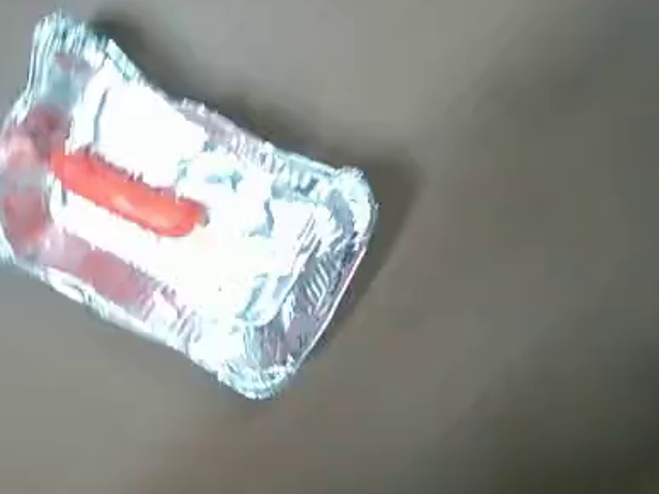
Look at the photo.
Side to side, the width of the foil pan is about 150 mm.
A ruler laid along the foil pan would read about 228 mm.
